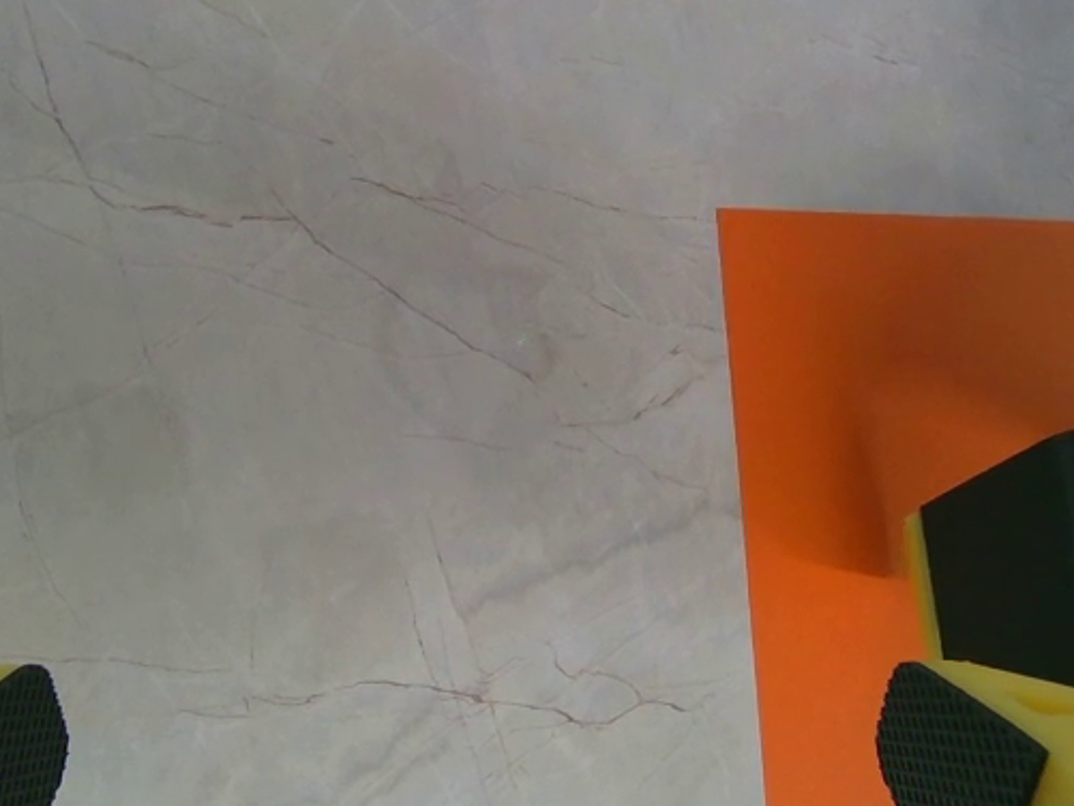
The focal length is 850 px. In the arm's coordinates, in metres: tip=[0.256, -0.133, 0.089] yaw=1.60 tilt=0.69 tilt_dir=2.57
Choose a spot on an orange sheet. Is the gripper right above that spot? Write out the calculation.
Orange sheet: pixel (910, 352)
Spot straight below the gripper: (301, 610)
Error right in the picture ≈ 0.165 m
Error up in the picture ≈ 0.057 m
Picture right, in the arm's axes = (cos(yaw), sin(yaw)) = (cos(1.60), sin(1.60)) = (-0.029, 1.000)
Picture up, in the arm's axes = (-sin(yaw), cos(yaw)) = (-1.000, -0.029)
Move = error right · picture right + error up · picture up = 0.165 · (-0.029, 1.000) + 0.057 · (-1.000, -0.029) = (-0.062, 0.163) m
Target = tip + move = (0.256, -0.133) + (-0.062, 0.163) = (0.194, 0.030) m
Distance to move = √((-0.062)² + 0.163²) = 0.174 m
Lined up (within 0.02 m)? 0.174 ≥ 0.02, so no
